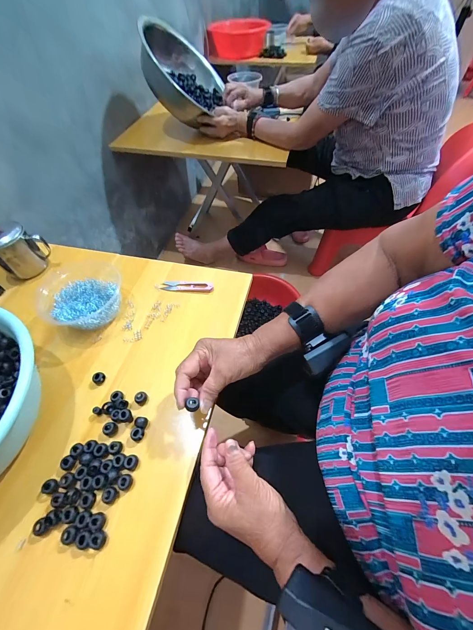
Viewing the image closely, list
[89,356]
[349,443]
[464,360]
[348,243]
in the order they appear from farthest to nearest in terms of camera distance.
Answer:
[348,243] > [89,356] > [349,443] > [464,360]

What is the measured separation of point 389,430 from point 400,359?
0.187 ft

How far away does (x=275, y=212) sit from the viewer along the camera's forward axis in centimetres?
96.2

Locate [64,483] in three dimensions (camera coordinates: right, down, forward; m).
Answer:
(-0.214, 0.212, 0.324)

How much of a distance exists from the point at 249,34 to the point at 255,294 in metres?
1.189

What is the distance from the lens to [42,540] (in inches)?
11.78

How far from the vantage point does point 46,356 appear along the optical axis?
0.438 m

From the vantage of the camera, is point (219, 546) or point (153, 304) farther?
point (153, 304)

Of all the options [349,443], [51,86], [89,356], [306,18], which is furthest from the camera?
[306,18]

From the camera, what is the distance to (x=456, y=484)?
5.94 inches

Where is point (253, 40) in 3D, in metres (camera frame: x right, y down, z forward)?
(0.083, -1.302, 1.297)

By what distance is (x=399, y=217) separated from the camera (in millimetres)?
877

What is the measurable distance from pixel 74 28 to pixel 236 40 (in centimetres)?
83.3

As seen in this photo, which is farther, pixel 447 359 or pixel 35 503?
pixel 35 503

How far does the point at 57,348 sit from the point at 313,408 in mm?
478

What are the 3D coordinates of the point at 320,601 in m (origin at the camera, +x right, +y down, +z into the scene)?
(0.063, 0.213, 0.185)

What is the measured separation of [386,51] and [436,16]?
10.4cm

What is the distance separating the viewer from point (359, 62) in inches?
24.13

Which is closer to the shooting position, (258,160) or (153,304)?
(153,304)

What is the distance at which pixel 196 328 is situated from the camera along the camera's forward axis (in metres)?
0.467

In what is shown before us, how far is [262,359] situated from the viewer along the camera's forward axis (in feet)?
1.099

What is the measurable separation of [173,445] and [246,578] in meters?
0.175

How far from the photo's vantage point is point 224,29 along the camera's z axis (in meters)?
1.213
